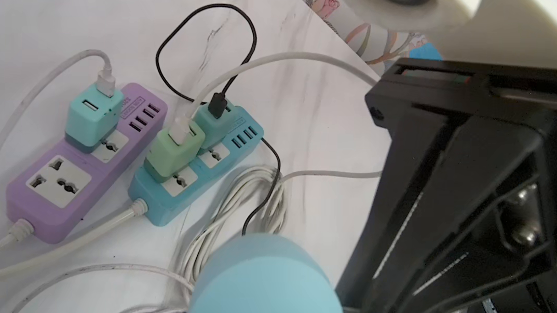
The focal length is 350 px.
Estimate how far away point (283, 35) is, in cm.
62.0
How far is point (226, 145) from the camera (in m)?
0.372
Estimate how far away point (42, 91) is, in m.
0.343
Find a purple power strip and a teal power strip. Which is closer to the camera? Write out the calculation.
Purple power strip: pixel (58, 189), depth ≈ 27.0 cm
Teal power strip: pixel (172, 195), depth ≈ 31.0 cm
Compare the depths: 27.0 < 31.0
Closer to the camera: purple power strip
